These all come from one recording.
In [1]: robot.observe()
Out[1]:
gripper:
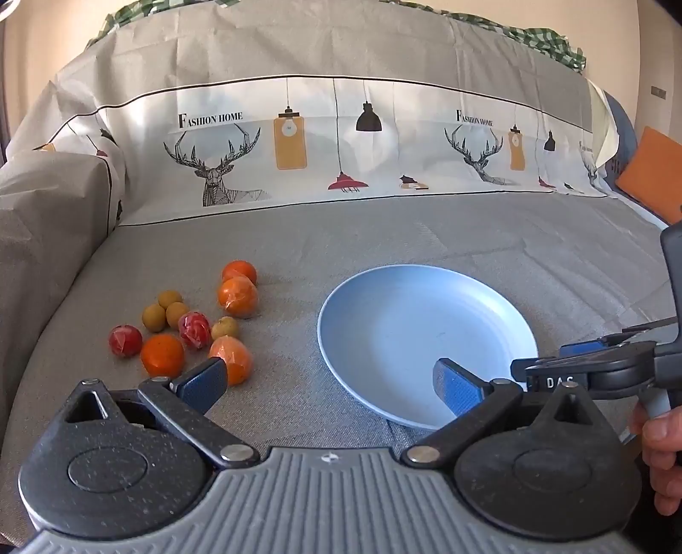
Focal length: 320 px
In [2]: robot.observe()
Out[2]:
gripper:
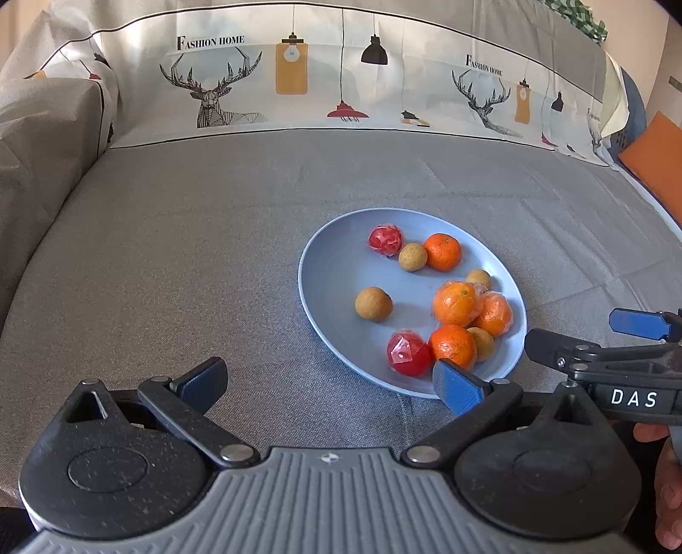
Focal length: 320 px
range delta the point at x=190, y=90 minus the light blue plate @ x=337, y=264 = 18.6 cm
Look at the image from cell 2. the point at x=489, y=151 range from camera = 53.3 cm
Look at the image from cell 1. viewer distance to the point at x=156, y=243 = 41.0 cm
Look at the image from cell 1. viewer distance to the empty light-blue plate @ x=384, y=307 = 30.6 cm
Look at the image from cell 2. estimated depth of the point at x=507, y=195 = 42.8 cm
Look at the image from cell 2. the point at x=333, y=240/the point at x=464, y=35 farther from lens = The point at x=464, y=35
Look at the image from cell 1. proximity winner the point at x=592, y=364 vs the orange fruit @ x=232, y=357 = The point at x=592, y=364
